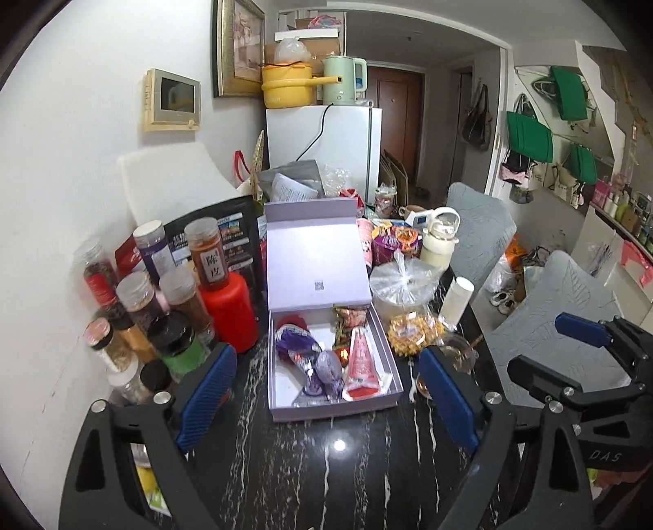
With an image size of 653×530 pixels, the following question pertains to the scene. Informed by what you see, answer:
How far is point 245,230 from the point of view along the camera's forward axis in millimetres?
497

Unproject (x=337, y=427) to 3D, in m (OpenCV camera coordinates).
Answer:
(0.022, 0.259, 0.373)

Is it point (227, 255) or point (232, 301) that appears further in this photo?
point (227, 255)

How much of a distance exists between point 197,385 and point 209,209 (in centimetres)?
43.8

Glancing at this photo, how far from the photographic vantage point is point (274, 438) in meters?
0.354

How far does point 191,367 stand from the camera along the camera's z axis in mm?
323

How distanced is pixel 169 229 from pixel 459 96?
334.8 centimetres

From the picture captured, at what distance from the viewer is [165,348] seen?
286 millimetres

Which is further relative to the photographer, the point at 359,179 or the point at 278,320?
the point at 359,179

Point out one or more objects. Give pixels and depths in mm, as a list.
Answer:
- pink-and-red pouch (361, 367): 427 mm
- brown snack packet (349, 320): 508 mm
- lavender gift box (285, 391): 425 mm
- black marbled table (326, 468): 312 mm
- tied plastic bag (402, 277): 535 mm
- red bottle (229, 312): 425 mm

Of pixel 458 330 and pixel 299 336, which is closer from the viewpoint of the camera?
pixel 299 336

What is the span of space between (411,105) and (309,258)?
12.496 ft

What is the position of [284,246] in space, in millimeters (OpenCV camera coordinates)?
(-94, -69, 576)

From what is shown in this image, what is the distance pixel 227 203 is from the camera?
0.461 metres

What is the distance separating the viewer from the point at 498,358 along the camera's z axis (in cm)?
61.2

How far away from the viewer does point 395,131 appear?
332.5cm

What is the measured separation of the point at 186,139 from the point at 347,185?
0.557 meters

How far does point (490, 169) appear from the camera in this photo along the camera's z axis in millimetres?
1542
